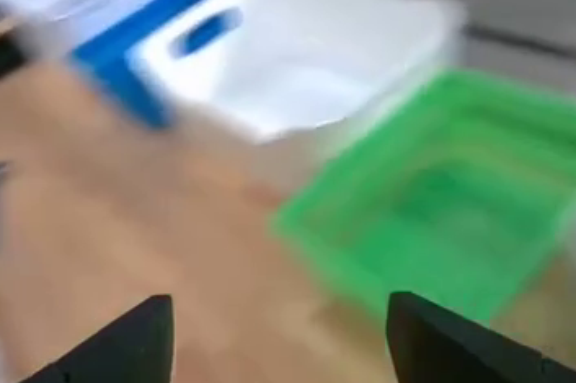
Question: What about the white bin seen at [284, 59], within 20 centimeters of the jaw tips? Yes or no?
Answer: no

